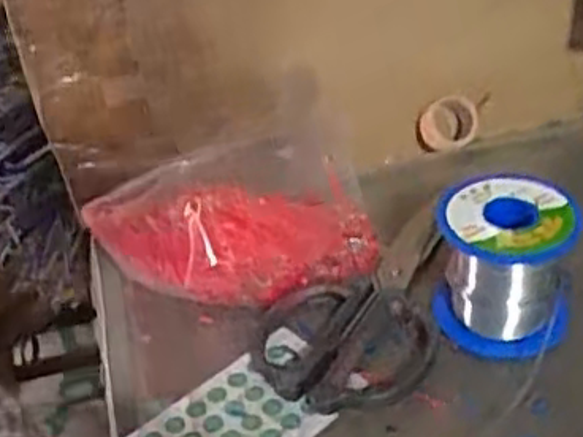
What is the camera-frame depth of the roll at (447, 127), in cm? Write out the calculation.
Edges: (415, 123), (479, 123)
Physical size parallel to the image plane ~ 3.9 cm
Apparent size = 479 - 415 = 64 px
Focal length ~ 930 px
Depth = focal length * physical size / apparent size = 930 * 3.9 / 64 = 56.7 cm
